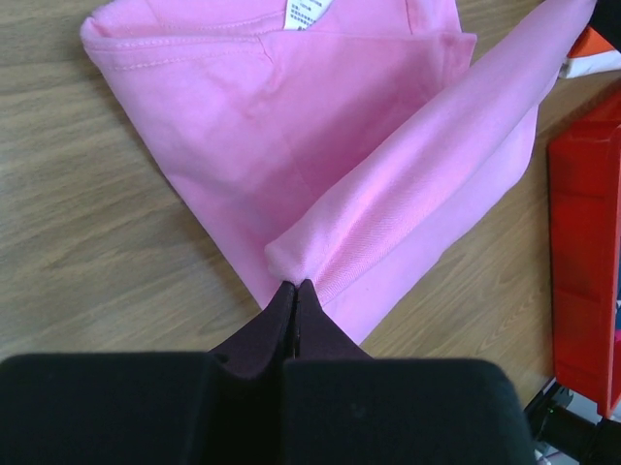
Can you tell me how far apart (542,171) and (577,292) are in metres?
0.170

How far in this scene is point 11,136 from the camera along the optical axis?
0.161 meters

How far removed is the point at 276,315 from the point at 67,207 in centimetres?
13.6

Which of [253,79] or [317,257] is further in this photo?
[253,79]

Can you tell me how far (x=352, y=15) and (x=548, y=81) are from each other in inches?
4.92

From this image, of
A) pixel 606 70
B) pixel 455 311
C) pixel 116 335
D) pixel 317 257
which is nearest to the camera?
pixel 317 257

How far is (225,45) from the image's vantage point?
7.67 inches

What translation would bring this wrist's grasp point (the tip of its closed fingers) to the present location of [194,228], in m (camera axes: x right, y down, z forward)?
(-0.061, -0.024, 0.067)

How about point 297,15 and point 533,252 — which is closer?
point 297,15

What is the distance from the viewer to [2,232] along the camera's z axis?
0.542ft

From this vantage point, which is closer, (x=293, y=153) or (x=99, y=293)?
(x=99, y=293)

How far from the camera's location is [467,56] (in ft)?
0.952

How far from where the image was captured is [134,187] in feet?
0.632

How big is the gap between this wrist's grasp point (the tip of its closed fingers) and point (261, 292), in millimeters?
83

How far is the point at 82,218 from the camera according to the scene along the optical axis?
18.2cm

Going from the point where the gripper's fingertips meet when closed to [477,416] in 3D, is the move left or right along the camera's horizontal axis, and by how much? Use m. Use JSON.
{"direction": "right", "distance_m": 0.019}

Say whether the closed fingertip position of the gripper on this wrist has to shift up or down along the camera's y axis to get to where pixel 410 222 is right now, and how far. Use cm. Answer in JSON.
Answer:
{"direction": "up", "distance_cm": 2.6}

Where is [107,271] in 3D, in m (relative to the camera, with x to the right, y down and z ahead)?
(-0.106, 0.018, 0.193)

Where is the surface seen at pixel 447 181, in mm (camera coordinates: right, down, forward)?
(66, -27, 185)

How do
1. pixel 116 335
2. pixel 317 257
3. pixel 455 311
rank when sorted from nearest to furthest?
pixel 317 257 < pixel 116 335 < pixel 455 311

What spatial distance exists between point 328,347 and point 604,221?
46.2cm

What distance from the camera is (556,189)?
45.1cm

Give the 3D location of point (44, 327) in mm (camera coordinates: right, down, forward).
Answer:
(-130, 44, 182)

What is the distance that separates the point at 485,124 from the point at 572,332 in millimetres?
474

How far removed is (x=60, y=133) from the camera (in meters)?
0.170

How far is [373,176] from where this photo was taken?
0.172 m
